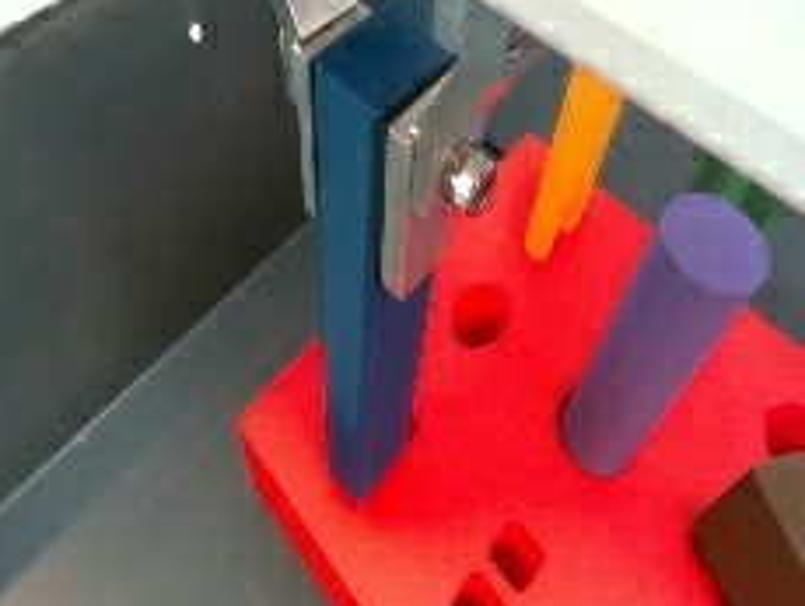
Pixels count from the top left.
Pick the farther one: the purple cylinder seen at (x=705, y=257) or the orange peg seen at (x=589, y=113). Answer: the orange peg
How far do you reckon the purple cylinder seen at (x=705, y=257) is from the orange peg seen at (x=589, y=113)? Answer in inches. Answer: 3.7 inches
